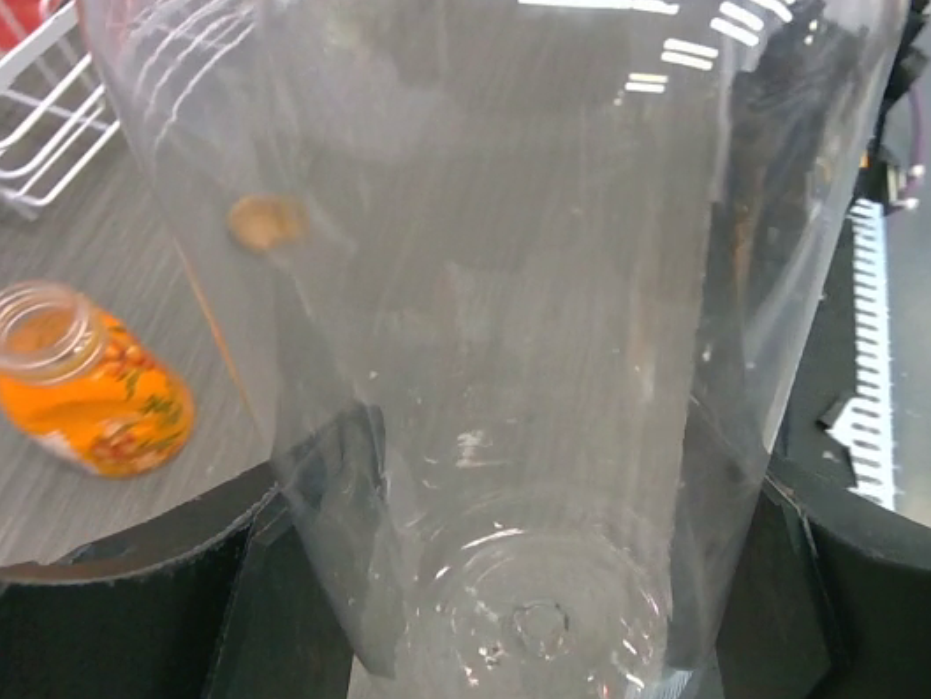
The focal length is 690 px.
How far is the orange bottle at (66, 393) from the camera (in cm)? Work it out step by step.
Actual size ≈ 5.9 cm
Endpoints: (29, 433), (126, 329)
Apparent size = √((126 − 29)² + (433 − 329)²) = 142 px
Distance from the camera = focal length × actual size / apparent size = 690 × 5.9 / 142 = 28.7 cm
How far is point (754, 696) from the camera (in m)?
0.101
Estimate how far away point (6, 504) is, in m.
0.334
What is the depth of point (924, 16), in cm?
38.8
